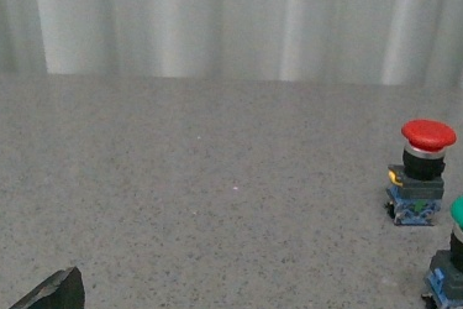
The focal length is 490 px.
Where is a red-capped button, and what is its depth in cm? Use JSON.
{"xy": [429, 136], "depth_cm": 35.0}
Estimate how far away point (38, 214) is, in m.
0.385
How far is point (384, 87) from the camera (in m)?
0.676
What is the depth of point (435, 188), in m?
0.368
